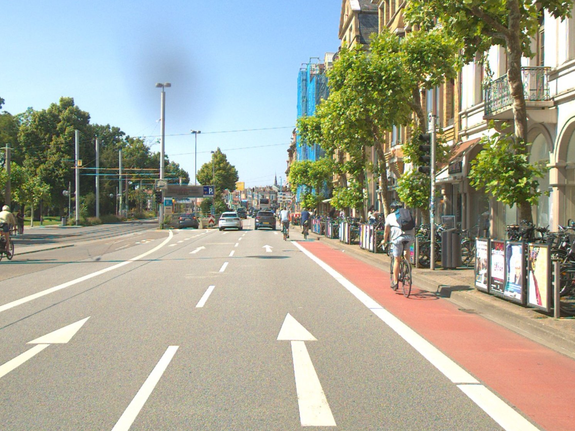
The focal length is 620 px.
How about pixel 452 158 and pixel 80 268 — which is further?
pixel 452 158

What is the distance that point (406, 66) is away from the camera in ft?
64.7

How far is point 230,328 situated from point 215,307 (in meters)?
1.94

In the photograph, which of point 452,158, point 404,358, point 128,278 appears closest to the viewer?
point 404,358

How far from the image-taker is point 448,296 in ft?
39.9

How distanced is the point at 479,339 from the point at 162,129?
5209 centimetres

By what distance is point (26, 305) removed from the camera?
1056 cm

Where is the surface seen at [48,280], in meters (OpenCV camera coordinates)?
(-5.70, 1.47, 14.83)

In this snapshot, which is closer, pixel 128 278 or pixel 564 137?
pixel 128 278

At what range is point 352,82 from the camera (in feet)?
64.5

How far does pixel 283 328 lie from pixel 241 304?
211 centimetres

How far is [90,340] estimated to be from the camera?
299 inches

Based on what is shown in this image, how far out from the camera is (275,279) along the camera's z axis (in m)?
14.2

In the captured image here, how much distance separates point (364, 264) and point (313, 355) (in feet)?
41.6

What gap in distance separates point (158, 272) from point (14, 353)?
943 cm

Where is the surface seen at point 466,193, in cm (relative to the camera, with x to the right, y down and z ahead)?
(752, -88, 2623)

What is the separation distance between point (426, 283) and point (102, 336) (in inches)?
319

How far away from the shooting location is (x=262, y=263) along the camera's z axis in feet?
60.8

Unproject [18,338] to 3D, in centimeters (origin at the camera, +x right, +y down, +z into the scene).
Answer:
(-341, 148, 790)

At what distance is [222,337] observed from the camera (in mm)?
7610

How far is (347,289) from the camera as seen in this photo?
12.8 meters

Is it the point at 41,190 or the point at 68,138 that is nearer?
the point at 41,190

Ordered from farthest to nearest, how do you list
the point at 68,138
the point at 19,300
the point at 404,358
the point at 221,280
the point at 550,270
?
1. the point at 68,138
2. the point at 221,280
3. the point at 19,300
4. the point at 550,270
5. the point at 404,358
